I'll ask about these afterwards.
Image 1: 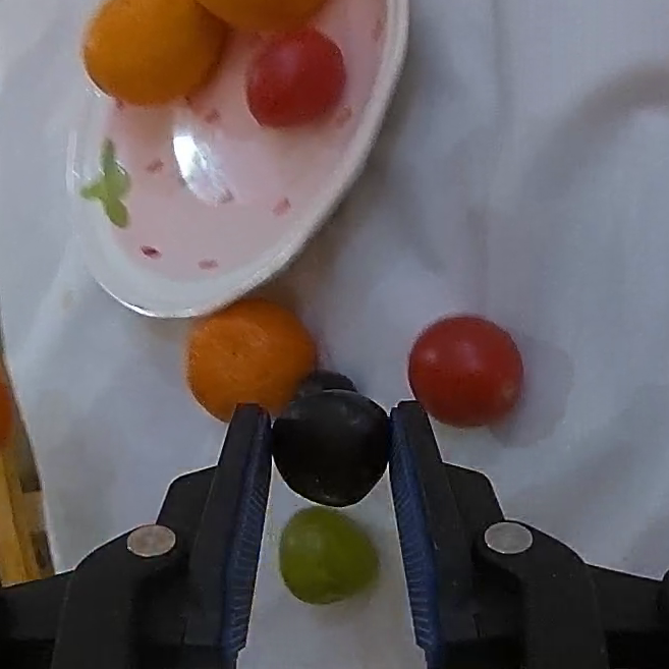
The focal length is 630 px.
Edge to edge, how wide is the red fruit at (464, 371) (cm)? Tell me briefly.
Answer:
About 3.1 cm.
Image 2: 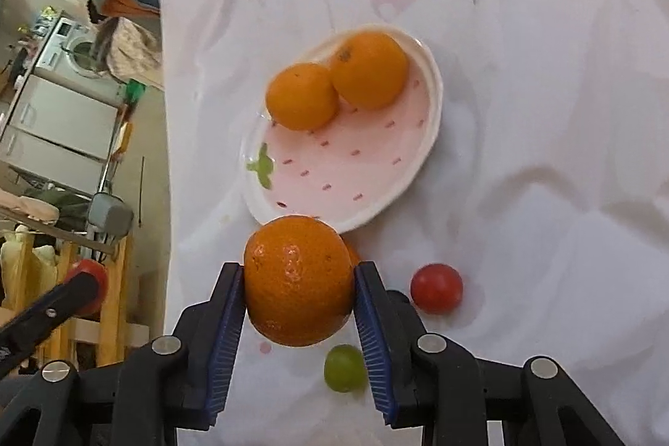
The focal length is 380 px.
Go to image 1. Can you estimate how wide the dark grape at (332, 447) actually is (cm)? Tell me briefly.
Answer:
It's about 2.3 cm across.
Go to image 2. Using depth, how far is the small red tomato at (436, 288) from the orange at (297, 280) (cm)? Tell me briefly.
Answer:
About 12.7 cm apart.
